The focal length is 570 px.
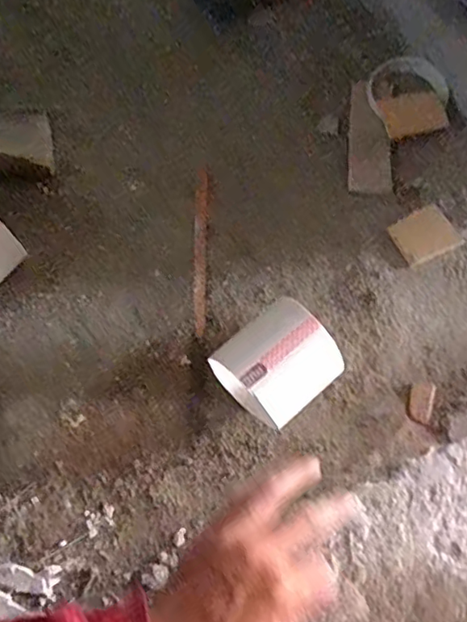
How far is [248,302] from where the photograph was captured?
58.7 centimetres

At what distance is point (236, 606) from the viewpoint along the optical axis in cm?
30.6

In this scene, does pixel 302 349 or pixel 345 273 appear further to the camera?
pixel 345 273

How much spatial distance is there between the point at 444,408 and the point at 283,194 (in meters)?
0.287

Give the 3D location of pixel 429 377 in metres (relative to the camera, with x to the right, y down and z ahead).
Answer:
(0.192, 0.066, 0.547)

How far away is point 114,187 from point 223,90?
0.651 feet

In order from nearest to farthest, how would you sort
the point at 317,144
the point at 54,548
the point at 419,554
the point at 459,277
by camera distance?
the point at 419,554 → the point at 54,548 → the point at 459,277 → the point at 317,144

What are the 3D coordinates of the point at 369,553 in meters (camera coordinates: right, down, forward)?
(0.111, 0.198, 0.453)

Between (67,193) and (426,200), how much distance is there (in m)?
0.398

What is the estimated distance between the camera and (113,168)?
2.139ft

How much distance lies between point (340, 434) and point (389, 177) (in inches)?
11.62

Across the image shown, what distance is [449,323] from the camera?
0.572 meters

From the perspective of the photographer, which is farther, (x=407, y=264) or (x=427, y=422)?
(x=407, y=264)

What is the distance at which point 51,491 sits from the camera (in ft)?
1.718

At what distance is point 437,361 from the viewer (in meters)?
0.555

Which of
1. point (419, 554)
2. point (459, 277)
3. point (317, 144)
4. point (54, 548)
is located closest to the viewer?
point (419, 554)

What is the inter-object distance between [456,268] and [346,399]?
189 mm

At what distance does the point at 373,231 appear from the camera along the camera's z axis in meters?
0.610

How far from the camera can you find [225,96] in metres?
0.711

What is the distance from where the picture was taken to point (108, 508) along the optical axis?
517 millimetres

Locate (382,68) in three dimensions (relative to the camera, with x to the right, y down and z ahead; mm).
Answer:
(179, -289, 683)

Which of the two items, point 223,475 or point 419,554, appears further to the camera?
point 223,475

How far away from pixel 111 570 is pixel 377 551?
9.11 inches
